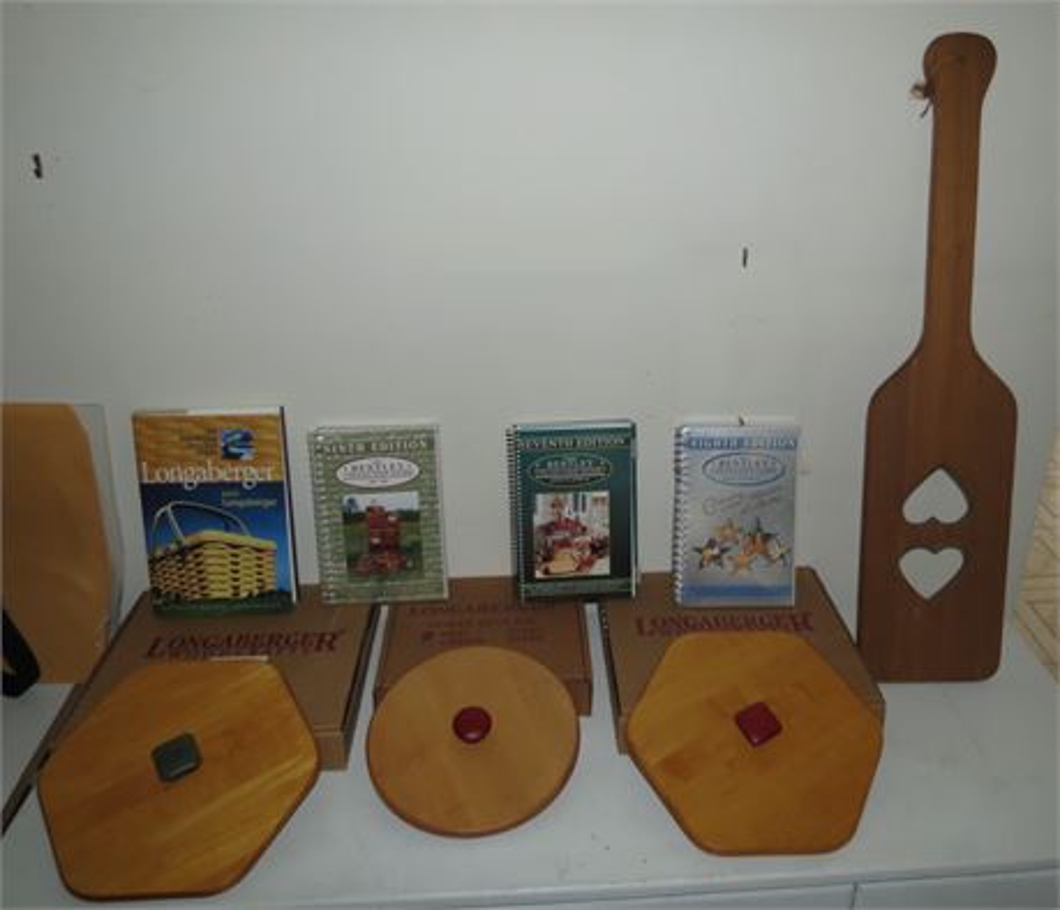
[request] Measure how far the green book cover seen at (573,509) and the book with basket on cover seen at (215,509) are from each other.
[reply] 42 cm
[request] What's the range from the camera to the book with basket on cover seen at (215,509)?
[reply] 135 cm
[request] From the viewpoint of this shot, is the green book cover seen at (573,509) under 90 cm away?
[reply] No
